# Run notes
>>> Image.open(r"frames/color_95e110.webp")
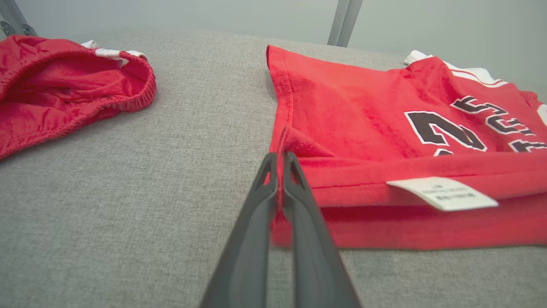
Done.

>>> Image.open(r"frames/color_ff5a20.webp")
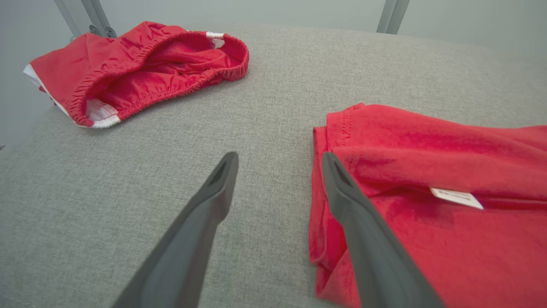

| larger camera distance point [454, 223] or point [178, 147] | Point [178, 147] |
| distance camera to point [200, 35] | 23.7 centimetres |
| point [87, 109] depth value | 18.7 centimetres |
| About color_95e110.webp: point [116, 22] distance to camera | 62.3 centimetres |
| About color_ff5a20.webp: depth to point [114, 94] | 21.1 centimetres |
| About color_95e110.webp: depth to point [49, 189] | 13.2 centimetres |
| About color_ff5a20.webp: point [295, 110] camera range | 20.6 centimetres |
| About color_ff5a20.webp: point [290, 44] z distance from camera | 31.2 centimetres |
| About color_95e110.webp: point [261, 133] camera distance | 18.2 centimetres |
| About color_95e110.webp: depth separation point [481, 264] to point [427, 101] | 10.4 centimetres |
